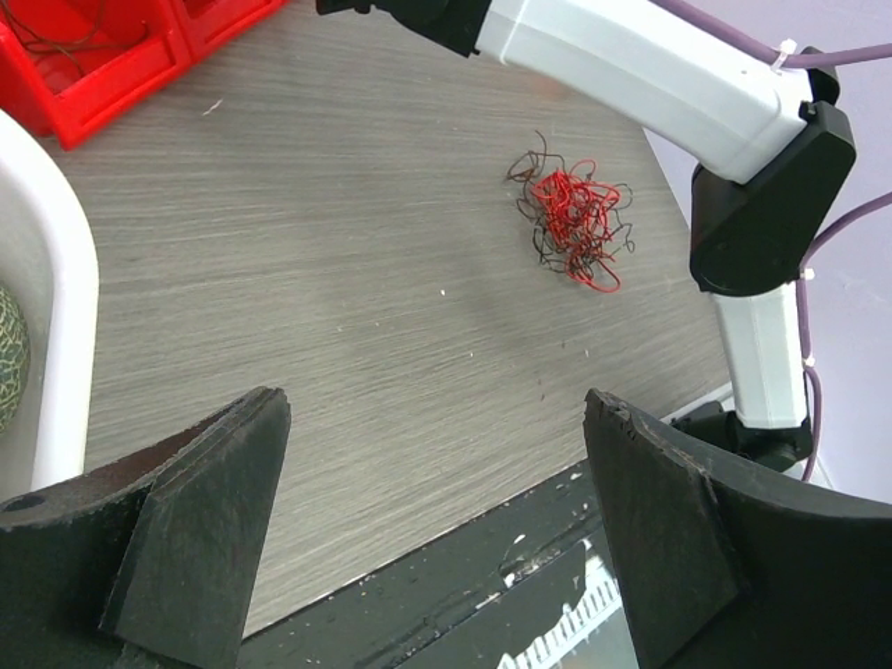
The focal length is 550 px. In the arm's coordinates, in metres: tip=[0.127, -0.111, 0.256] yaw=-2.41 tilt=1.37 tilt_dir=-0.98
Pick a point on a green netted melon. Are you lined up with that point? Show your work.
Green netted melon: pixel (14, 328)
Spot straight below the gripper: (217, 512)
Offset right in the image: about -0.114 m
Offset up in the image: about 0.057 m
Image right, in the arm's axes = (cos(yaw), sin(yaw)) = (cos(-2.41), sin(-2.41)) = (-0.744, -0.668)
Image up, in the arm's axes = (-sin(yaw), cos(yaw)) = (0.668, -0.744)
Move = offset right * image right + offset up * image up = -0.114 * (-0.744, -0.668) + 0.057 * (0.668, -0.744) = (0.123, 0.034) m
New position = tip + move = (0.127, -0.111) + (0.123, 0.034) = (0.250, -0.077) m
Length of the move = sqrt(0.123^2 + 0.034^2) = 0.128 m
Lined up (within 0.02 m)? 0.128 >= 0.02, so no
